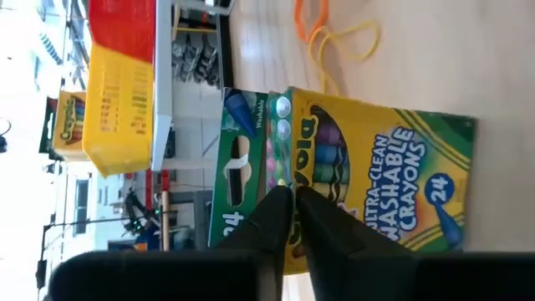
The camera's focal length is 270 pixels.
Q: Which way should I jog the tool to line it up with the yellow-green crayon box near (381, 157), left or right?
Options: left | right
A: right
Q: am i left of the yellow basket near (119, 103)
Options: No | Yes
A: No
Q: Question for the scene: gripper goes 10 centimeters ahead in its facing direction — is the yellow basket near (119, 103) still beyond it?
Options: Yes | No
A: Yes
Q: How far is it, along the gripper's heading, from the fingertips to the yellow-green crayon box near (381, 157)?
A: 0.008 meters
